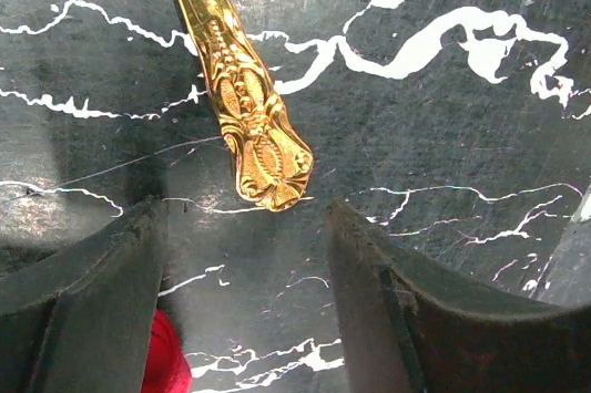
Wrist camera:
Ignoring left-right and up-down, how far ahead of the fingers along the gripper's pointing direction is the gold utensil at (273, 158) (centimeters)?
1.0

